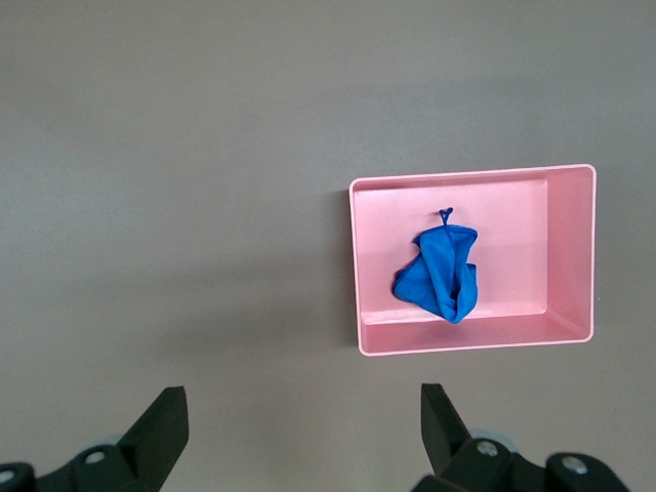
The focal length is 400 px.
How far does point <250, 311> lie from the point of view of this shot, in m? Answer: 0.638 m
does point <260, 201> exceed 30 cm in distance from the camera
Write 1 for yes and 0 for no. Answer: 1
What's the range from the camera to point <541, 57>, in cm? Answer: 58.1 cm
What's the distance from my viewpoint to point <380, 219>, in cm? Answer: 61.5 cm
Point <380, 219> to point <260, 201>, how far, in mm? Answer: 188 mm
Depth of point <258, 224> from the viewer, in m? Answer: 0.620 m
